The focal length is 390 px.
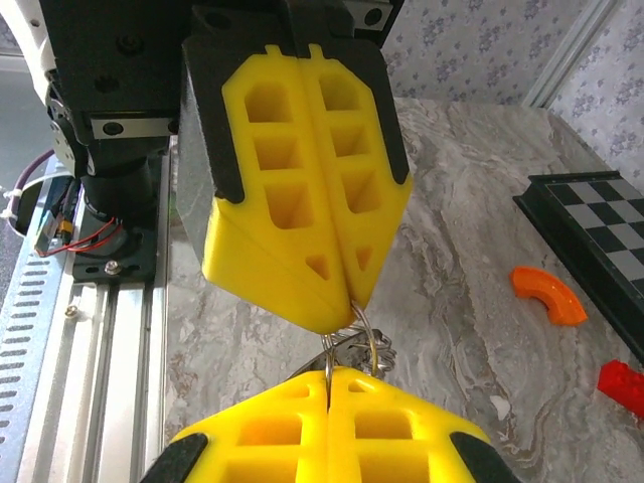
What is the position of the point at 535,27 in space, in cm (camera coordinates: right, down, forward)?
(39.0, -39.3, 71.3)

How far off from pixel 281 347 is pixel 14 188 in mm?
317

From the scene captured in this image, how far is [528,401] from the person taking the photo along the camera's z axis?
0.368 meters

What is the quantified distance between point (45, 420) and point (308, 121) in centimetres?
31.9

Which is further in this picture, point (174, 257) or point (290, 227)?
point (174, 257)

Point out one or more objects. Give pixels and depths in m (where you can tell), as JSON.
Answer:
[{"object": "grey marbled table", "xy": [483, 252], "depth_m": 0.486}, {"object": "thin silvery metal keyring", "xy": [370, 340]}]

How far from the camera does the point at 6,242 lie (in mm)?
368

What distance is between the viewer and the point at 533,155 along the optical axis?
659 millimetres

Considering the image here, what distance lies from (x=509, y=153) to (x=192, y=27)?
65.9cm

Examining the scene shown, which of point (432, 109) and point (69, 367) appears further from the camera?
point (432, 109)

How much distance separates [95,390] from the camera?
0.302 meters

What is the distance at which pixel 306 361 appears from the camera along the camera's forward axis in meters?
0.352

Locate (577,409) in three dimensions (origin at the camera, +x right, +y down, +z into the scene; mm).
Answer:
(244, 161, 374)

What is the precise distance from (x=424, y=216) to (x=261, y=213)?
17.63 inches

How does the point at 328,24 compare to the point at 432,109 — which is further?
the point at 432,109

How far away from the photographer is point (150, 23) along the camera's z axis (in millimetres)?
94

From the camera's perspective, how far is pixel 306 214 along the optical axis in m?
0.089

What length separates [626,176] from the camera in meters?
0.679
